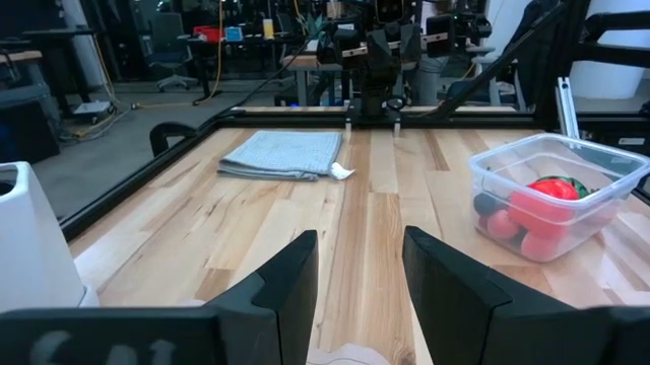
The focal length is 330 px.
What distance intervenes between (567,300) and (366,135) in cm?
47.6

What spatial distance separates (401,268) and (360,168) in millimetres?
246

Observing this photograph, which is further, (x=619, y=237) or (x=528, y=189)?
(x=619, y=237)

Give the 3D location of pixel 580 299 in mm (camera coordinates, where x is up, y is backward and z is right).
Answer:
(-104, -297, 230)

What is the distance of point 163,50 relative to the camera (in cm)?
417.0

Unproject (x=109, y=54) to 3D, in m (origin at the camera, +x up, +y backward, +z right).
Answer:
(1.776, -4.382, -2.955)

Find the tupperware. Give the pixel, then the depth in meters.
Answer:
[554, 198], 0.288 meters

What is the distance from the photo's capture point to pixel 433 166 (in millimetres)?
557

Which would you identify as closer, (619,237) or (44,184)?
(619,237)

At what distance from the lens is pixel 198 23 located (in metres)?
4.007

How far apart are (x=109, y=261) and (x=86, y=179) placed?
2472 mm

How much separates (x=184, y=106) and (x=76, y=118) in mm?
1084

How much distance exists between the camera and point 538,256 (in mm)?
334

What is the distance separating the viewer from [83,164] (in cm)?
259.6

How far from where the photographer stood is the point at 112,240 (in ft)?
1.303

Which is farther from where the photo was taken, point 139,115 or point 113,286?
point 139,115

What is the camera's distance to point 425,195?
474mm

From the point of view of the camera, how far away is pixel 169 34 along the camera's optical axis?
407.1cm
